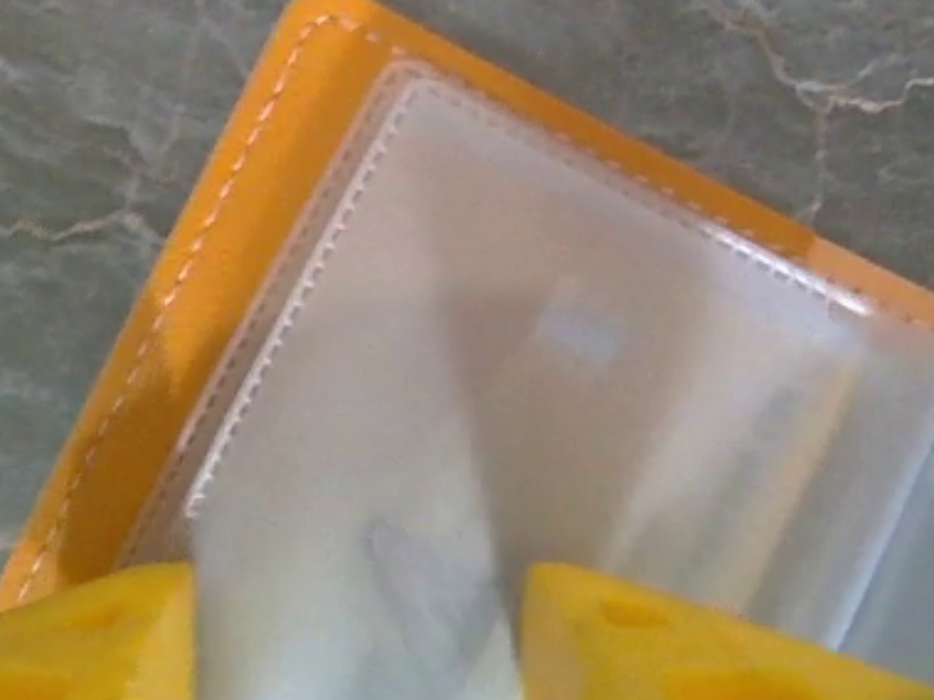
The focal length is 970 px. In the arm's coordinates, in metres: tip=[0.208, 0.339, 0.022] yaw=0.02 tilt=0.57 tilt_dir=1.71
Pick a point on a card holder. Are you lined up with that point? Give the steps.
Card holder: at (627, 407)
Where the gripper would land: (367, 607)
Gap right in the image ≈ 0.025 m
Gap up in the image ≈ 0.020 m
Image right, in the arm's axes = (cos(yaw), sin(yaw)) = (cos(0.02), sin(0.02)) = (1.000, 0.020)
Image up, in the arm's axes = (-sin(yaw), cos(yaw)) = (-0.020, 1.000)
Move = gap right × image right + gap up × image up = 0.025 × (1.000, 0.020) + 0.020 × (-0.020, 1.000) = (0.025, 0.021) m
Goal = tip + move = (0.208, 0.339) + (0.025, 0.021) = (0.233, 0.360) m
Distance to move = √(0.025² + 0.021²) = 0.033 m
Lined up (within 0.02 m)? 0.033 ≥ 0.02, so no
